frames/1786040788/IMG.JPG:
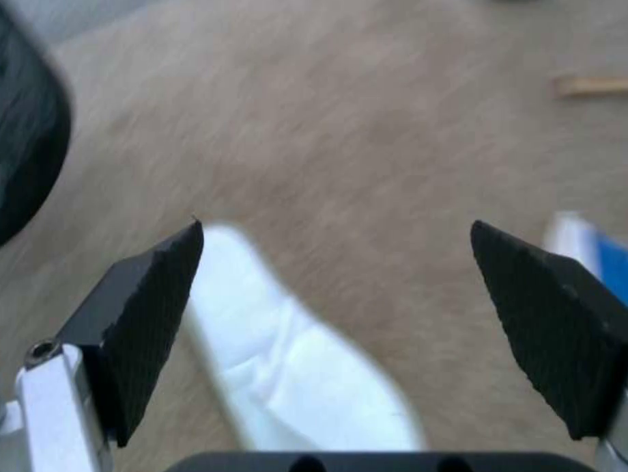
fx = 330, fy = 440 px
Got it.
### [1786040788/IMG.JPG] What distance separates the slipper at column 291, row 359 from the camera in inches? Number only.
10.1

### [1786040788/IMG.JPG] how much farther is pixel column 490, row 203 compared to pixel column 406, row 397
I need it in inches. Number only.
3.2

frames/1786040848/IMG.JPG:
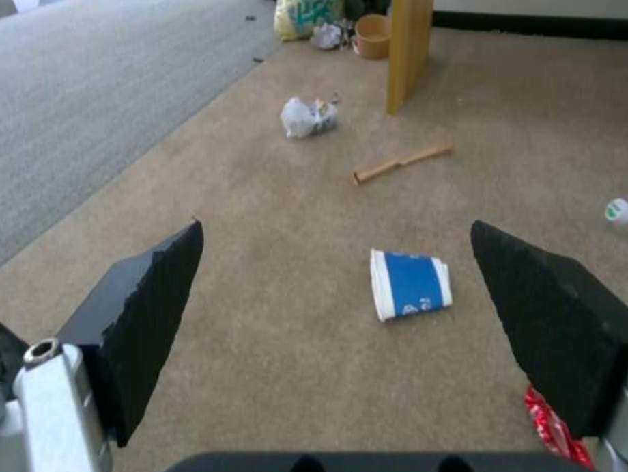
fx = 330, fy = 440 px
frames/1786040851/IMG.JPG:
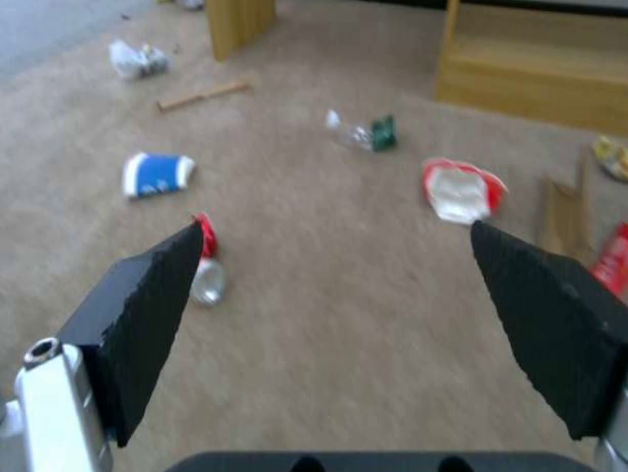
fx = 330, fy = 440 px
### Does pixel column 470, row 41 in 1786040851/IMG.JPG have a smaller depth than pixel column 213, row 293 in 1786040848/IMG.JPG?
No

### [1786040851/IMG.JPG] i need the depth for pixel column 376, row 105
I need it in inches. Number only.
32.8

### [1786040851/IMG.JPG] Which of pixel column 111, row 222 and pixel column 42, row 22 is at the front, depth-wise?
pixel column 111, row 222

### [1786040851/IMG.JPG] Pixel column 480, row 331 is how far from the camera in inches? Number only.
17.8

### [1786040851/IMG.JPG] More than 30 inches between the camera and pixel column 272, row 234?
No

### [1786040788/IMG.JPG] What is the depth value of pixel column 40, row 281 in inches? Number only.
13.1

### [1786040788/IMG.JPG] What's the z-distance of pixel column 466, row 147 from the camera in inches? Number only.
15.1

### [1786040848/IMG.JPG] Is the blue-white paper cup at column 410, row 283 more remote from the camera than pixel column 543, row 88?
No

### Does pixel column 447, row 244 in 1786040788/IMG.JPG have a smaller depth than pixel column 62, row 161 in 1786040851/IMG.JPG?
Yes

